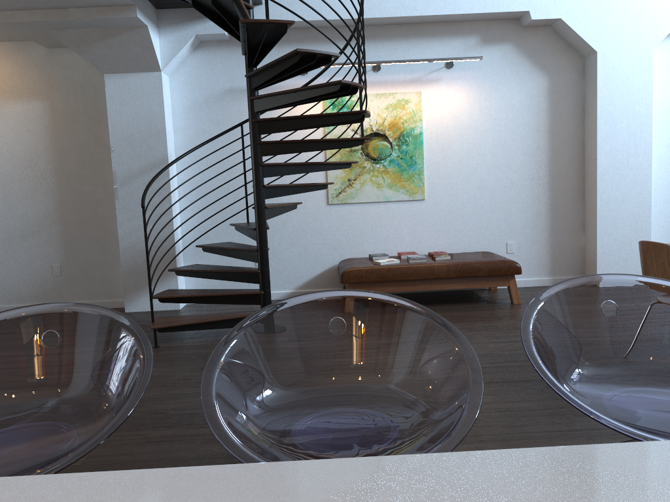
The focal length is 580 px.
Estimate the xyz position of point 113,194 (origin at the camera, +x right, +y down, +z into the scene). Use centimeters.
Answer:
(-248, -63, 650)

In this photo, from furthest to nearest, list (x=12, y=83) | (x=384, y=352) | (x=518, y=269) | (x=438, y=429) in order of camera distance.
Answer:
(x=12, y=83), (x=518, y=269), (x=384, y=352), (x=438, y=429)

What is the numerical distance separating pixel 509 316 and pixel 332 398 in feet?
14.3

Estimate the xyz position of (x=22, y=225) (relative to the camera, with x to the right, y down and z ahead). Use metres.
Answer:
(-3.51, -0.28, 6.52)

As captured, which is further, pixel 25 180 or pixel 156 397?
pixel 25 180

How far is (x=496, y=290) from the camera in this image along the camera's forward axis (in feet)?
21.5

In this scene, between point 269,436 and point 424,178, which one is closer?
point 269,436

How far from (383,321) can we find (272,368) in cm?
26

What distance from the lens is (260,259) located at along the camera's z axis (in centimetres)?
509

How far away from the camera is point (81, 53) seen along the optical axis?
5864 millimetres

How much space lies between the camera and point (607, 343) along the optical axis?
52.6 inches

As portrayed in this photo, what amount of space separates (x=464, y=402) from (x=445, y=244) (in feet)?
18.7

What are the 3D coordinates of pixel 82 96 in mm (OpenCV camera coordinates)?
(-2779, -1700, 6376)

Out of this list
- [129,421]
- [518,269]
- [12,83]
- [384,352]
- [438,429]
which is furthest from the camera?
[12,83]

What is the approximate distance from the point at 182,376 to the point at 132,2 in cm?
342

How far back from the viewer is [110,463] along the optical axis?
275cm

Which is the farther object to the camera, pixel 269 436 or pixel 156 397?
pixel 156 397

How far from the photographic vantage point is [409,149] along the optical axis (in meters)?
6.50

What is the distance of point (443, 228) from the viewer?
661 centimetres

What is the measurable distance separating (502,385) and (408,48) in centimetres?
419

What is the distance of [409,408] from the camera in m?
1.18

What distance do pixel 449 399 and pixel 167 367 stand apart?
11.4 feet

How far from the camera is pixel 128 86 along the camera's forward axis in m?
6.08
